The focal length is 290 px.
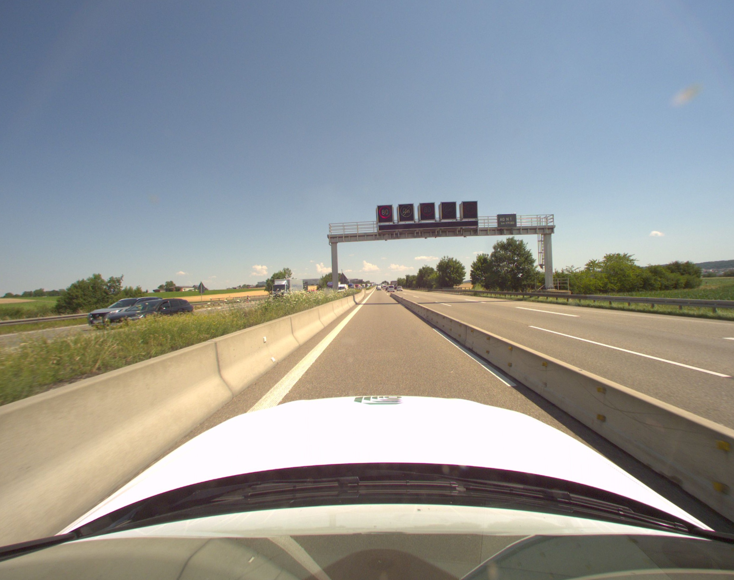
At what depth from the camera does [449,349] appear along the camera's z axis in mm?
7034

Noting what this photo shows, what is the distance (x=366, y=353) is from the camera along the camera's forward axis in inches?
266

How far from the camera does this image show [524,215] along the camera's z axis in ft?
83.5

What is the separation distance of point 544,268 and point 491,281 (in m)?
32.2

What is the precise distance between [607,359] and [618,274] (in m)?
70.1

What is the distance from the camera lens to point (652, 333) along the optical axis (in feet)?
28.2

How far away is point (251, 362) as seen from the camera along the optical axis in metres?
5.08

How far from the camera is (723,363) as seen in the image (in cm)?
533

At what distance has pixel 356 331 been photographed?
33.4 feet

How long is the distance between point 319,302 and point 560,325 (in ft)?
32.0

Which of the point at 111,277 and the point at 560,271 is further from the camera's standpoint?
the point at 560,271

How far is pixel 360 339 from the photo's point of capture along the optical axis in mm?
8495

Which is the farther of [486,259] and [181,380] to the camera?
[486,259]

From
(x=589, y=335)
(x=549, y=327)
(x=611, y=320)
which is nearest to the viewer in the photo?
(x=589, y=335)

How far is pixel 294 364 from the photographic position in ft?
18.9

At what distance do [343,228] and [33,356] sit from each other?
24.4m

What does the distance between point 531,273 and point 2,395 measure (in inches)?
2583

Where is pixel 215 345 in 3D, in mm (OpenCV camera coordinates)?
(-2104, 760, 4123)

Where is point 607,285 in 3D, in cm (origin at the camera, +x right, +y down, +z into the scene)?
(4860, -96, 5758)

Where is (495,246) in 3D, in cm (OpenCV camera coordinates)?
(2573, -852, 5748)

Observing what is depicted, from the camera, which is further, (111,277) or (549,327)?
(111,277)

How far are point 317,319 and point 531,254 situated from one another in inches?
2174

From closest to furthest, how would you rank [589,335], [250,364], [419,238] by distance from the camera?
[250,364], [589,335], [419,238]
